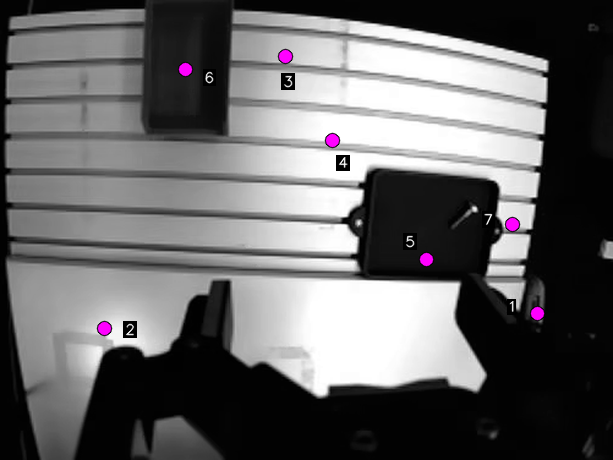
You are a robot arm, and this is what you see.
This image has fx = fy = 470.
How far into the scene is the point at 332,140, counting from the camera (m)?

0.617 meters

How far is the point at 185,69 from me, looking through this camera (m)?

0.567 meters

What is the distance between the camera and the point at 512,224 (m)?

0.685 meters

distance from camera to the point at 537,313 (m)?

0.703 meters

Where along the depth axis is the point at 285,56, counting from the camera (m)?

0.584 meters

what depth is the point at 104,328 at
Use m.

0.620 meters

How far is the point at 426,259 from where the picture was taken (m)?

0.667 meters

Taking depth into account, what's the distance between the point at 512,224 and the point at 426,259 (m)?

0.157 meters

